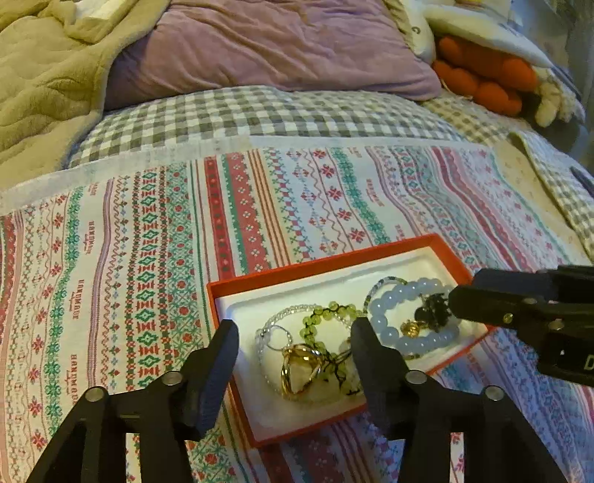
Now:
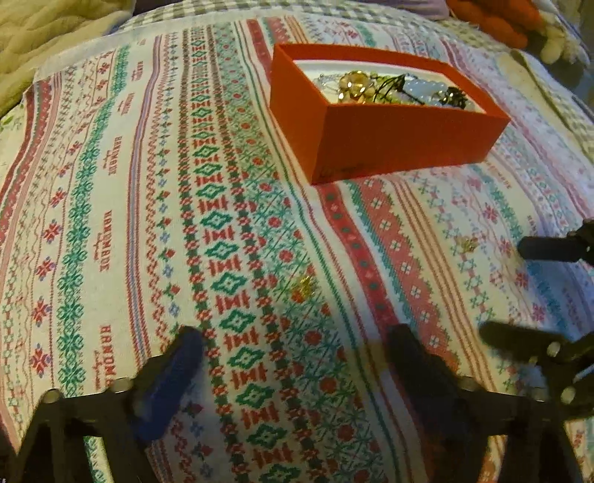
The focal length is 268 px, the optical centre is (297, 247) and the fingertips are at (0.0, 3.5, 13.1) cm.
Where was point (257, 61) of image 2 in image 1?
[211, 237]
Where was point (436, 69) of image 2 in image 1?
[421, 245]
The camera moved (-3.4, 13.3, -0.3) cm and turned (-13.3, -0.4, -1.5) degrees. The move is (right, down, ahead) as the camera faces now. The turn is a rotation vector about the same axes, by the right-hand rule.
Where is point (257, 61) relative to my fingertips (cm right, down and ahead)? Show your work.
Match in image 1: (211, 237)
Lens distortion: too large to triangulate
Estimated depth ≈ 22.8 cm
Right of the camera ≈ -4.1 cm
Down from the camera ≈ -19.3 cm
Offset = (right, down, depth) - fingertips = (-4.1, -19.3, 22.8) - (0.0, 3.5, 13.1) = (-4.1, -22.8, 9.7) cm
Between the fingers? no
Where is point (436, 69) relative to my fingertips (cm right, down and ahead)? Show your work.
Match in image 1: (421, 245)
Lens distortion: too large to triangulate
Estimated depth ≈ 20.0 cm
Right of the camera ≈ 14.1 cm
Down from the camera ≈ -18.1 cm
Offset = (right, down, depth) - fingertips = (14.1, -18.1, 20.0) - (0.0, 3.5, 13.1) = (14.1, -21.6, 6.9) cm
Between the fingers? no
